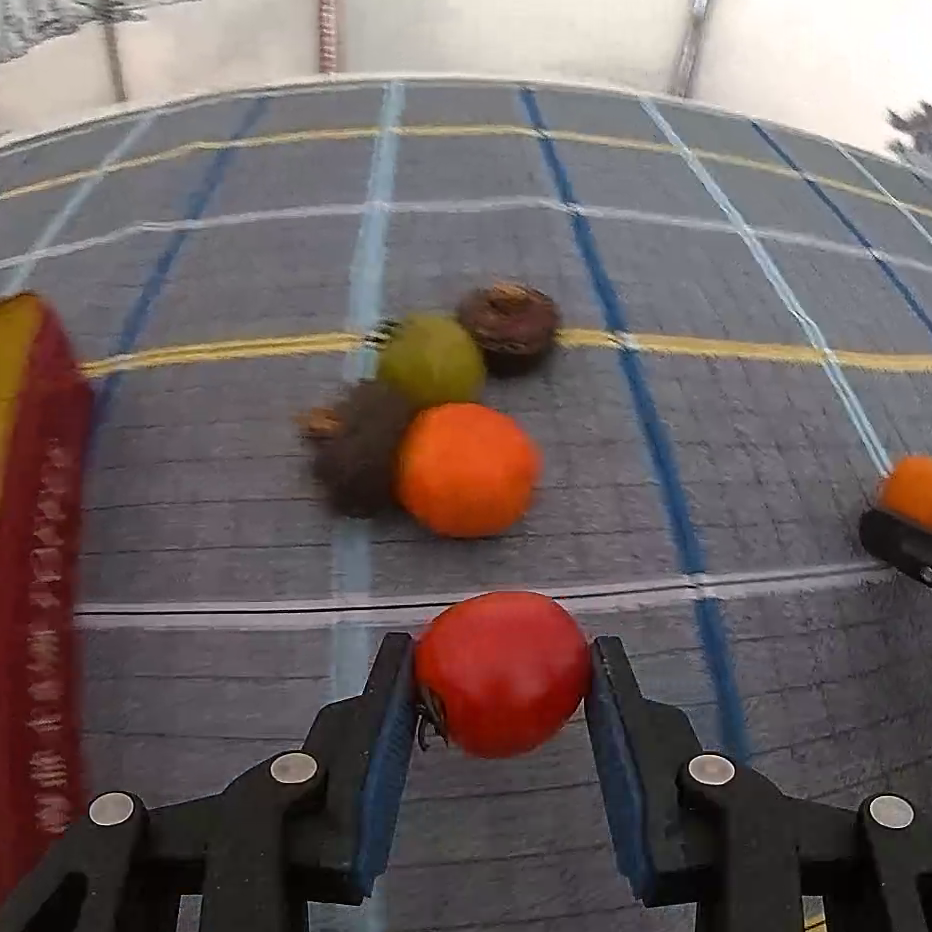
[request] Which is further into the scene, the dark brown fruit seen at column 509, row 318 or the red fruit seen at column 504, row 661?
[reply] dark brown fruit
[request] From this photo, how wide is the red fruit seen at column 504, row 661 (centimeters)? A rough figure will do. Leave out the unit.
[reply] 3
